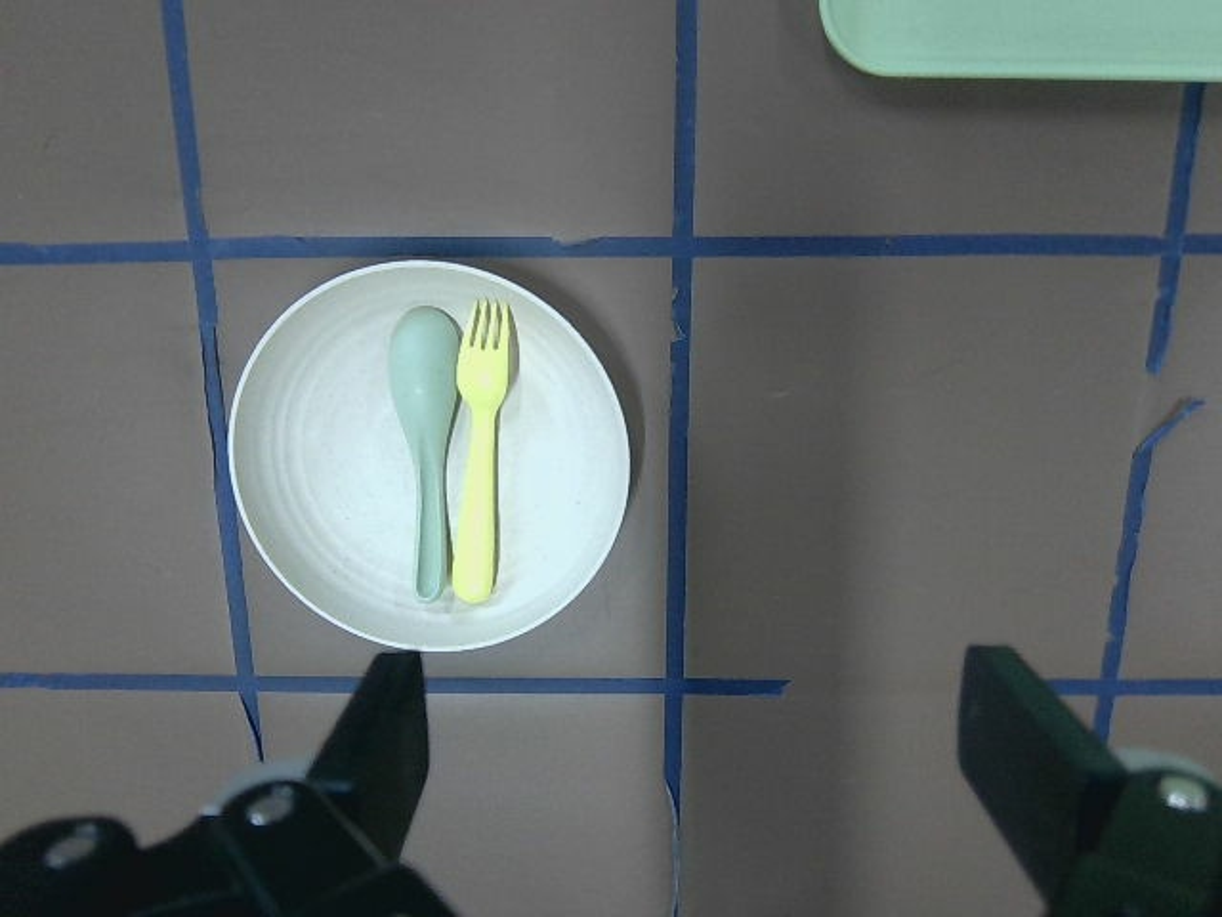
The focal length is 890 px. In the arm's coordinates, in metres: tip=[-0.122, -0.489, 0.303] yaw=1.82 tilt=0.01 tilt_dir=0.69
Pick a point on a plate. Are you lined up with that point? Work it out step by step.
Plate: at (319, 459)
Where the gripper would land: (659, 401)
Offset right in the picture: about -0.176 m
Offset up in the picture: about -0.027 m
Picture right, in the arm's axes = (cos(yaw), sin(yaw)) = (cos(1.82), sin(1.82)) = (-0.247, 0.969)
Picture up, in the arm's axes = (-sin(yaw), cos(yaw)) = (-0.969, -0.247)
Move = offset right * picture right + offset up * picture up = -0.176 * (-0.247, 0.969) + (-0.027) * (-0.969, -0.247) = (0.070, -0.164) m
Target = tip + move = (-0.122, -0.489) + (0.070, -0.164) = (-0.052, -0.653) m
Distance to move = sqrt(0.070^2 + (-0.164)^2) = 0.178 m
Lined up (within 0.02 m)? 0.178 >= 0.02, so no
